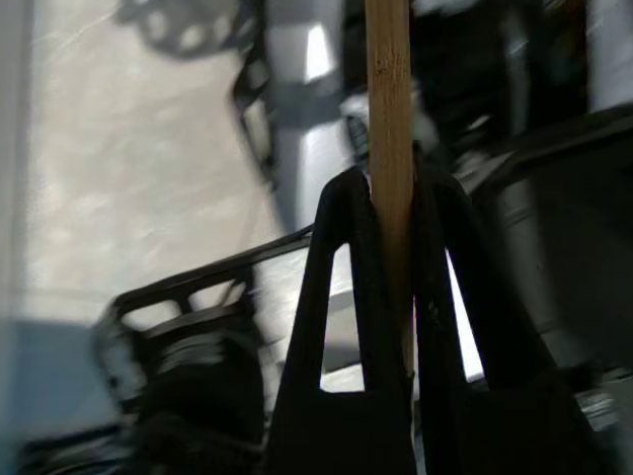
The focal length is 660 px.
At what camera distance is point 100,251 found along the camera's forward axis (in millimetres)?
1192

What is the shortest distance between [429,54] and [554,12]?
157 millimetres

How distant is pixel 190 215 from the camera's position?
118.1 centimetres

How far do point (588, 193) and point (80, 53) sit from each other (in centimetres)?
79.8

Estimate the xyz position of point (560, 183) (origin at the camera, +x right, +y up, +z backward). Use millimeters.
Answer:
(164, 37, -439)

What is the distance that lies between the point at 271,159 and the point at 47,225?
1.616ft

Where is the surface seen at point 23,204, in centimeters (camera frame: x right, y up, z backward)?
(-48.2, 5.6, -109.7)

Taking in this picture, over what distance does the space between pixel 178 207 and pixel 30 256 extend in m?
0.272

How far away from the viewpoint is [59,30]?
94.3 cm

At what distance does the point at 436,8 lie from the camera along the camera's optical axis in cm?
75.2

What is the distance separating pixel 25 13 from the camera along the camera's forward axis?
90.5cm

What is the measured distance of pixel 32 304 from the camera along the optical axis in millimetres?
1239

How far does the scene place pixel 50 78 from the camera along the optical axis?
3.218 feet

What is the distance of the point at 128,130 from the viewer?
1054 mm

